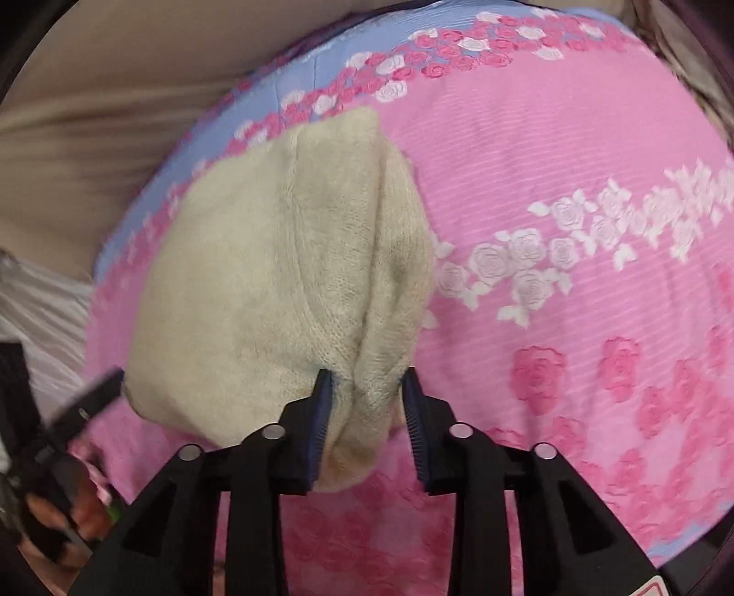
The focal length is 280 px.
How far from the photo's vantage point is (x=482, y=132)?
0.17 metres

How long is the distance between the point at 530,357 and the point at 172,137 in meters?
0.77

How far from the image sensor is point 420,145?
0.637 feet

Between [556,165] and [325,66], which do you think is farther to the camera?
[325,66]

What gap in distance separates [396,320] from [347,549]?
164 millimetres

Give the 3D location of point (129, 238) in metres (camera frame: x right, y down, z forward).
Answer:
(-0.543, -0.162, 0.463)

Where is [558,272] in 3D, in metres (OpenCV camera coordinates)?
(0.110, -0.021, 0.136)

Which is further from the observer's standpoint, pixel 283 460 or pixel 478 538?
pixel 283 460

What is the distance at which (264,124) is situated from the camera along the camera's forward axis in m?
0.30

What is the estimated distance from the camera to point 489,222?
160mm

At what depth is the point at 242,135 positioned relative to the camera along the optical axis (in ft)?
1.06

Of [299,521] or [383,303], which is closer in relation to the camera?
[383,303]

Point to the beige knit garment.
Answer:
(275, 284)

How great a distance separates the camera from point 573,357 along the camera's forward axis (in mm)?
123

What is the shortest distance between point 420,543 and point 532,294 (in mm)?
163

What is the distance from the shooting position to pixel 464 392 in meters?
0.14

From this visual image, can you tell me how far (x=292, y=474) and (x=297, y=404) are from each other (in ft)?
0.10

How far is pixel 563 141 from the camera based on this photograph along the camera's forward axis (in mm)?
146
